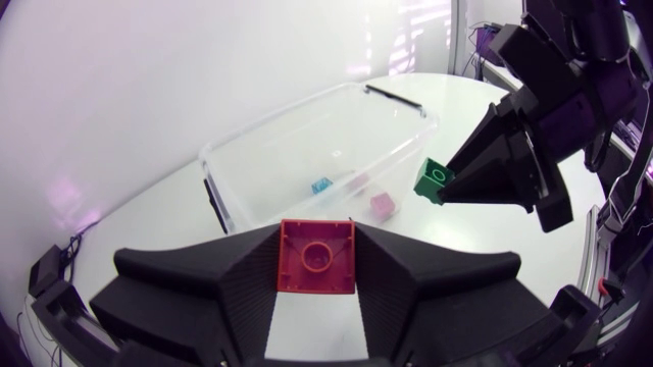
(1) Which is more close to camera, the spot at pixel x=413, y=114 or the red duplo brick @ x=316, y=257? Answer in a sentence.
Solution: Comparing the spot at pixel x=413, y=114 with the red duplo brick @ x=316, y=257, the nearer to the camera is the red duplo brick @ x=316, y=257.
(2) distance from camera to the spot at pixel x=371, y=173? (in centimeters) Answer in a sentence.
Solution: The scene depth at the spot at pixel x=371, y=173 is 21.0cm.
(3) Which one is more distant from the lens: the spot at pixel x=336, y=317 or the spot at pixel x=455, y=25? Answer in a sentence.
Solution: In terms of distance to the camera, between the spot at pixel x=336, y=317 and the spot at pixel x=455, y=25 the larger belongs to the spot at pixel x=455, y=25.
